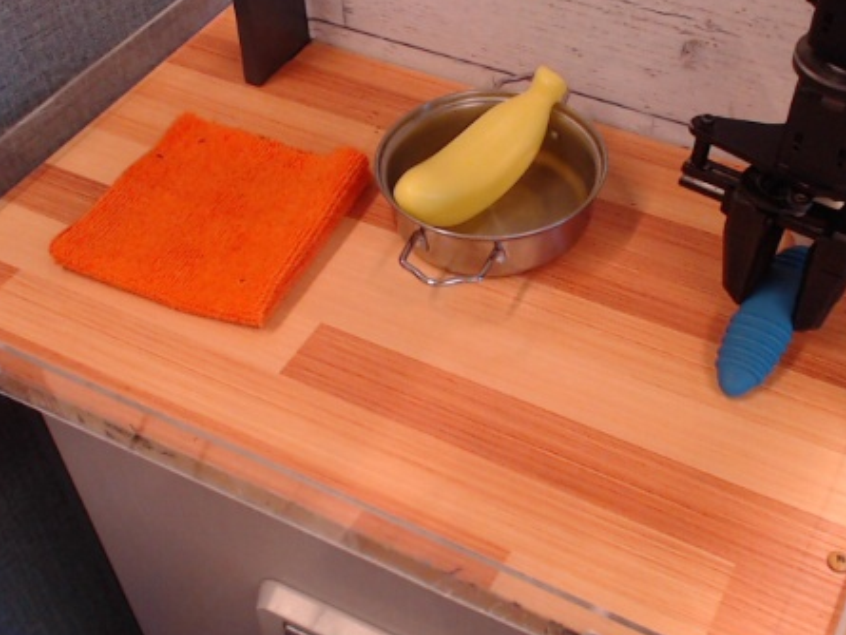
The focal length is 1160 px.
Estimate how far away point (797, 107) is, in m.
0.40
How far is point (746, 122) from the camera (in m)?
0.44
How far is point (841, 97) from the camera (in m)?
0.38
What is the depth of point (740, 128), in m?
0.44
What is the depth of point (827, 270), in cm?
42.8
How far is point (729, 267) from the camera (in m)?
0.46
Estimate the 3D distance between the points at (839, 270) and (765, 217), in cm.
3.3
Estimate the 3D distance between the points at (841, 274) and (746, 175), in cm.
5.1
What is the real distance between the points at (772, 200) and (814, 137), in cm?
3.8
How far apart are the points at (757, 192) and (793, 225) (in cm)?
1.9
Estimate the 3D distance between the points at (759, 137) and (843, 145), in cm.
4.1
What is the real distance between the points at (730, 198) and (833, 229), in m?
0.04
